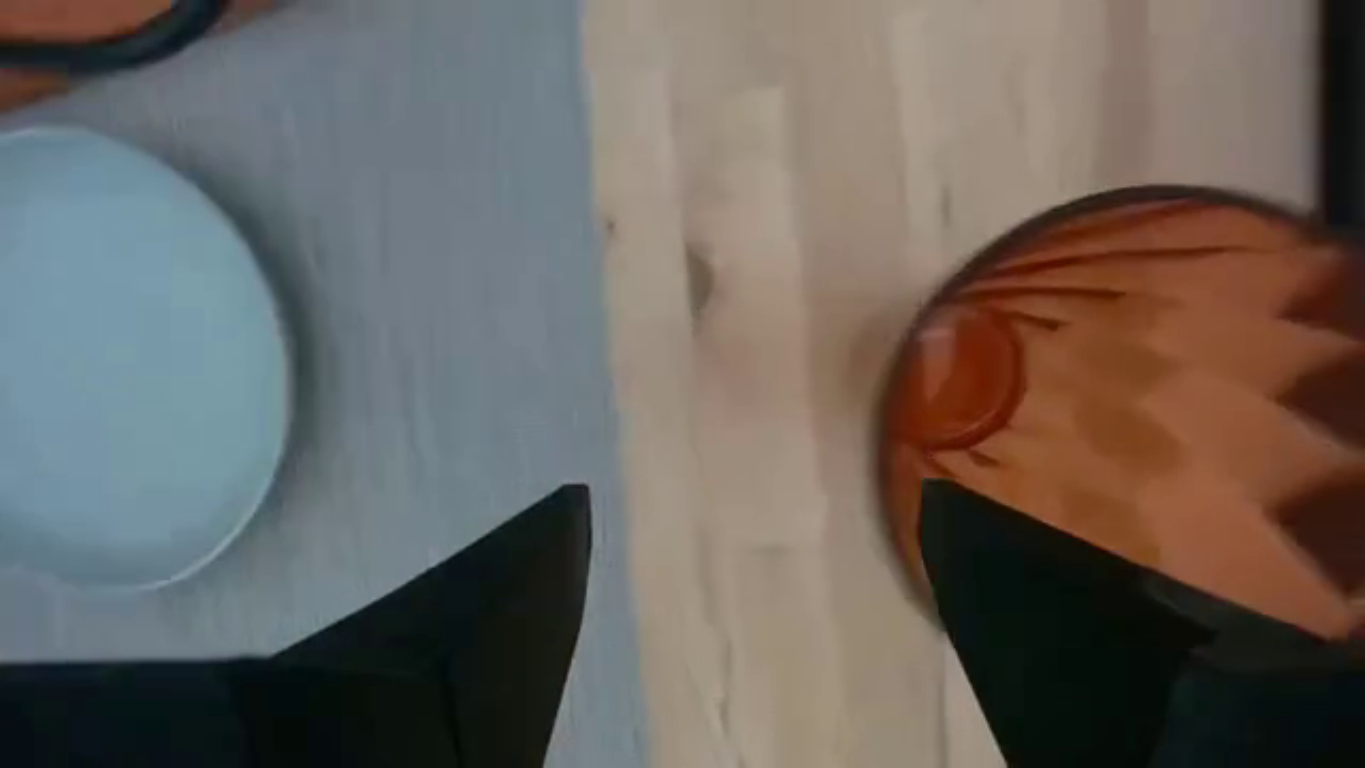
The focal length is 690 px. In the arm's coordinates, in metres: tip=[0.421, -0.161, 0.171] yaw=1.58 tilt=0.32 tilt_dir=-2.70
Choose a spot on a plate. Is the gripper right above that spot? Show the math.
Plate: pixel (143, 350)
Spot straight below the gripper: (770, 402)
Gap right in the image ≈ -0.283 m
Gap up in the image ≈ 0.019 m
Image right, in the arm's axes = (cos(yaw), sin(yaw)) = (cos(1.58), sin(1.58)) = (-0.009, 1.000)
Image up, in the arm's axes = (-sin(yaw), cos(yaw)) = (-1.000, -0.009)
Move = gap right · image right + gap up · image up = -0.283 · (-0.009, 1.000) + 0.019 · (-1.000, -0.009) = (-0.016, -0.283) m
New position = tip + move = (0.421, -0.161) + (-0.016, -0.283) = (0.405, -0.444) m
Distance to move = √((-0.016)² + (-0.283)²) = 0.283 m
Lined up (within 0.02 m)? 0.283 ≥ 0.02, so no
